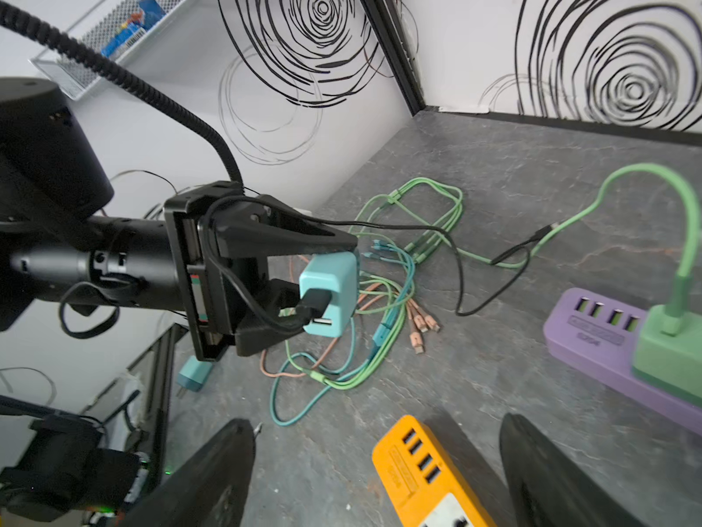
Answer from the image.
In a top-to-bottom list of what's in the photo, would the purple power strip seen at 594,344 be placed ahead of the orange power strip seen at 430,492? Yes.
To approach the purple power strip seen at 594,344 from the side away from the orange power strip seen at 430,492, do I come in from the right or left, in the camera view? Right.
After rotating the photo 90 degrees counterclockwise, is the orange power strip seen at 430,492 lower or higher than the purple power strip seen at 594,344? Lower.
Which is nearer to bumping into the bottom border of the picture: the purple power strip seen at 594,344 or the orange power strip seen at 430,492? The orange power strip.
